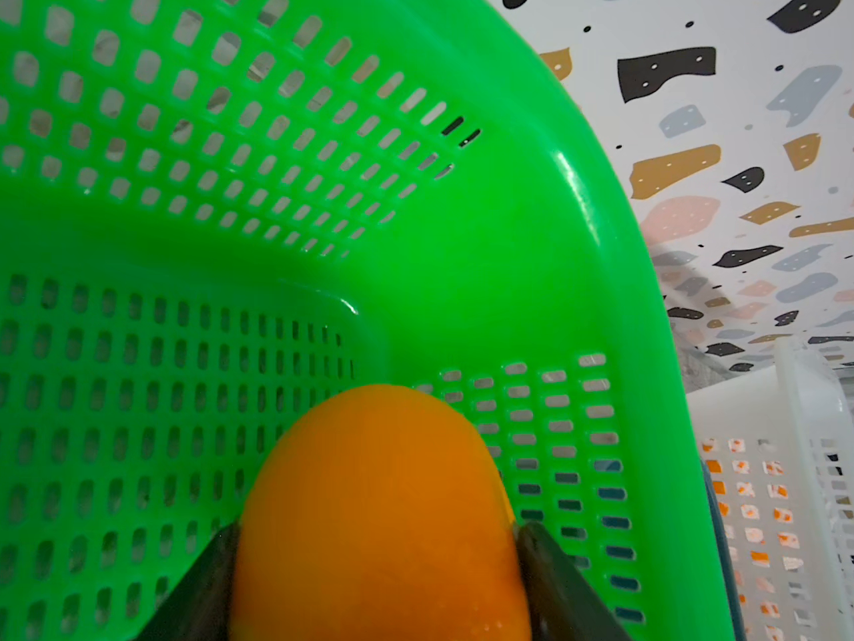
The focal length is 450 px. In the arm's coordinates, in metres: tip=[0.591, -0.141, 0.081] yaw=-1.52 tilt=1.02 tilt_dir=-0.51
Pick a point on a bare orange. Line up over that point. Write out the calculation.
Bare orange: at (380, 531)
Spot straight below the gripper: (375, 549)
Gap right in the picture ≈ -0.014 m
Gap up in the picture ≈ 0.007 m
Picture right, in the arm's axes = (cos(yaw), sin(yaw)) = (cos(-1.52), sin(-1.52)) = (0.051, -0.999)
Picture up, in the arm's axes = (-sin(yaw), cos(yaw)) = (0.999, 0.051)
Move = gap right × picture right + gap up × picture up = -0.014 × (0.051, -0.999) + 0.007 × (0.999, 0.051) = (0.006, 0.014) m
New position = tip + move = (0.591, -0.141) + (0.006, 0.014) = (0.597, -0.127) m
Distance to move = √(0.006² + 0.014²) = 0.015 m
Already lined up (within 0.02 m)? 0.015 < 0.02, so yes
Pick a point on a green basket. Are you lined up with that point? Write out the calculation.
Green basket: at (540, 240)
Spot straight below the gripper: (375, 549)
Gap right in the picture ≈ 0.038 m
Gap up in the picture ≈ 0.070 m
Picture right, in the arm's axes = (cos(yaw), sin(yaw)) = (cos(-1.52), sin(-1.52)) = (0.051, -0.999)
Picture up, in the arm's axes = (-sin(yaw), cos(yaw)) = (0.999, 0.051)
Move = gap right × picture right + gap up × picture up = 0.038 × (0.051, -0.999) + 0.070 × (0.999, 0.051) = (0.072, -0.034) m
New position = tip + move = (0.591, -0.141) + (0.072, -0.034) = (0.663, -0.175) m
Distance to move = √(0.072² + (-0.034)²) = 0.080 m
Lined up (within 0.02 m)? 0.080 ≥ 0.02, so no
